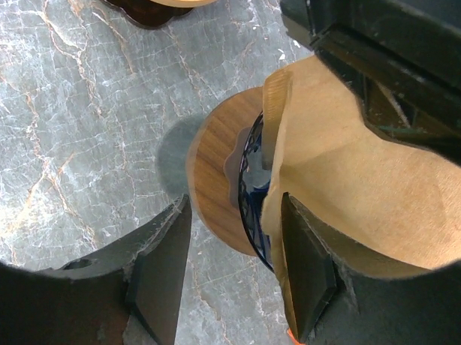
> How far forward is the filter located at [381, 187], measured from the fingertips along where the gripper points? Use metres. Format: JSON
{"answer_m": 0.008}
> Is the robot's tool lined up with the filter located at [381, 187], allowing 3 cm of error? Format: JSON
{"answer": false}
